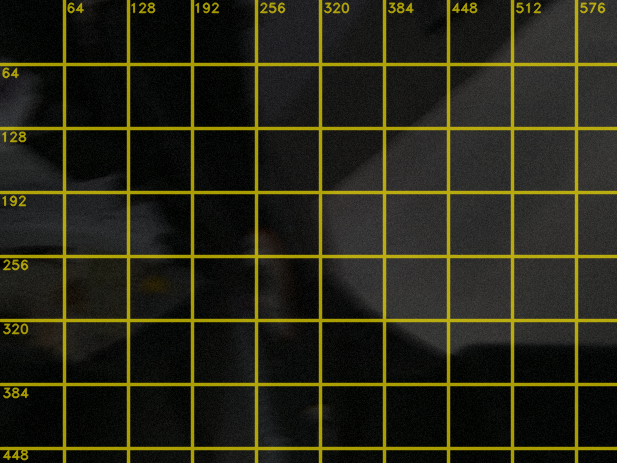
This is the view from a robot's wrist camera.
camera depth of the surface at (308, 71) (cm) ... 70.3
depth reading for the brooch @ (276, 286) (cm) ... 14.8
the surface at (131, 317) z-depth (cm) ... 88.4
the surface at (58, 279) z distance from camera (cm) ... 383.4
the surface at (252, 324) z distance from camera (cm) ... 53.4
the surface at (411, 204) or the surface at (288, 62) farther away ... surface at (288, 62)
